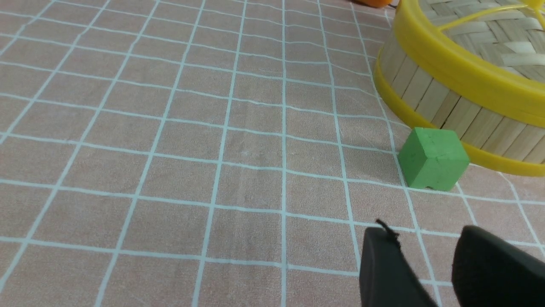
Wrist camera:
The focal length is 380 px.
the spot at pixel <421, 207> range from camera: 26.9 centimeters
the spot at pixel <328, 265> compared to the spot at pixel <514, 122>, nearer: the spot at pixel <328, 265>
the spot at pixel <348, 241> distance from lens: 23.7 centimeters
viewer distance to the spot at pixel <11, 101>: 26.8 centimeters
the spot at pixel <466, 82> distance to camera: 28.1 centimeters
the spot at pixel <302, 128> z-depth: 31.2 centimeters
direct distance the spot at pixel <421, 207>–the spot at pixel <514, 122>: 9.5 centimeters
